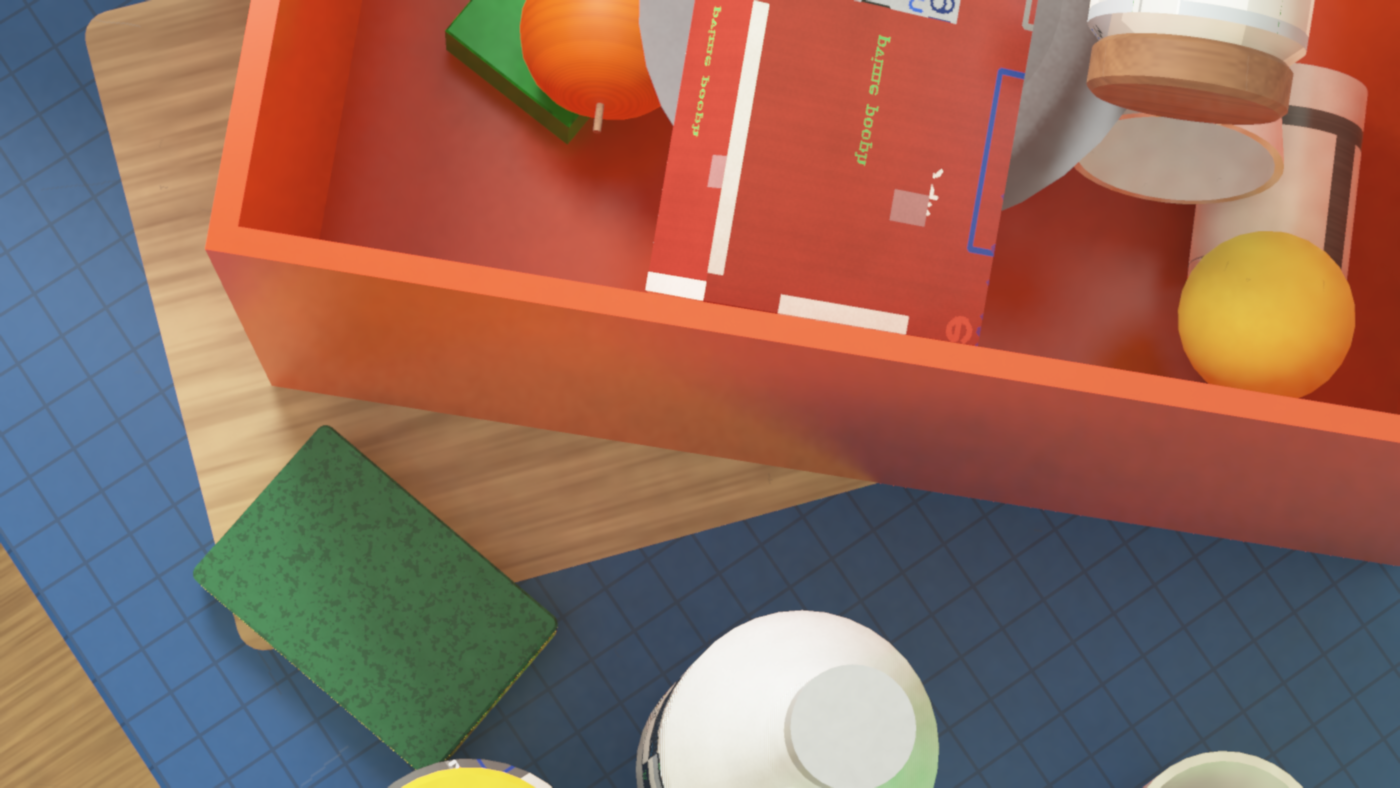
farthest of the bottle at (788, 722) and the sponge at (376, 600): sponge
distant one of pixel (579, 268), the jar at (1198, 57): pixel (579, 268)
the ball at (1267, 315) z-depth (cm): 89.3
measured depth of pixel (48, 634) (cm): 164.2
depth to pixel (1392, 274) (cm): 100.6
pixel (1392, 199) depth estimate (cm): 101.1
